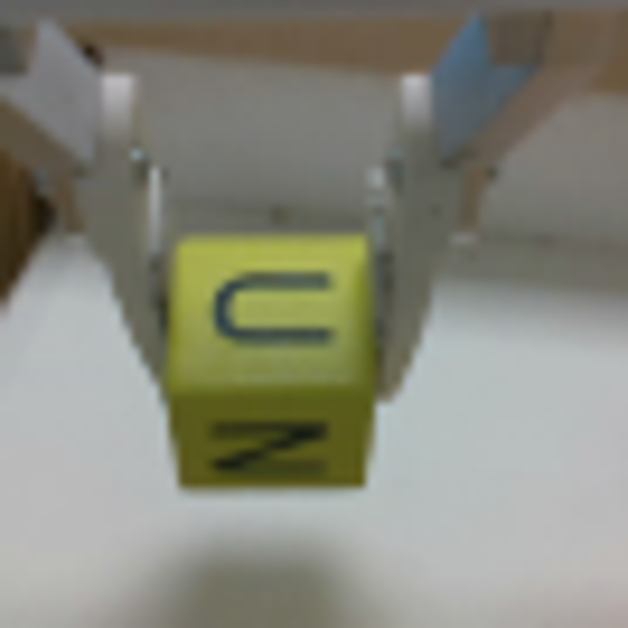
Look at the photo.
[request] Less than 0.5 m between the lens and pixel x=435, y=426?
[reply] Yes.
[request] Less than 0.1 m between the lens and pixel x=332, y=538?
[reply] No.
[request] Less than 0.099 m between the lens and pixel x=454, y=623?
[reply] No.
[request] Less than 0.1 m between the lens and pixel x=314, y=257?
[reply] No.
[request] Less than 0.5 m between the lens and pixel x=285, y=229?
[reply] Yes.
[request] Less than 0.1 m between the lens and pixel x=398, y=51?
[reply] No.
